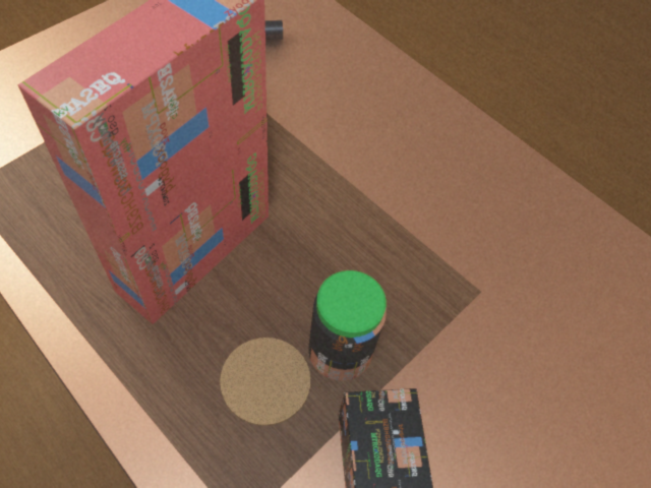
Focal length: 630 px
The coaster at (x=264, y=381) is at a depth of 64.1 cm.
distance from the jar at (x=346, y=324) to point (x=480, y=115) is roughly 43.9 cm
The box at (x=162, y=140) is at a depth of 49.2 cm.
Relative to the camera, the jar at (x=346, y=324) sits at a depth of 55.0 cm.
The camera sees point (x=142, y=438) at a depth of 60.7 cm.
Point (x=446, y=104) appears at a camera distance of 86.8 cm.
